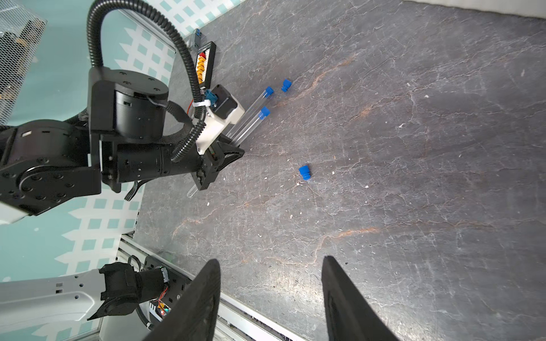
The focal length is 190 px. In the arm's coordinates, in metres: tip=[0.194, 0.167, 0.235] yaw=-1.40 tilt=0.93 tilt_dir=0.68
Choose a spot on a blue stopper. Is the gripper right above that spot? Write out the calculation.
Blue stopper: at (304, 169)
Where the gripper would land: (356, 246)
Offset right in the picture ≈ -0.068 m
Offset up in the picture ≈ 0.115 m
Picture right, in the arm's axes = (cos(yaw), sin(yaw)) = (cos(-1.40), sin(-1.40)) = (0.170, -0.985)
Picture up, in the arm's axes = (-sin(yaw), cos(yaw)) = (0.985, 0.170)
Move = offset right * picture right + offset up * picture up = -0.068 * (0.170, -0.985) + 0.115 * (0.985, 0.170) = (0.102, 0.087) m
New position = tip + move = (0.194, 0.167) + (0.102, 0.087) = (0.296, 0.254) m
Length of the move = sqrt(0.102^2 + 0.087^2) = 0.134 m
Lined up (within 0.02 m)? 0.134 >= 0.02, so no
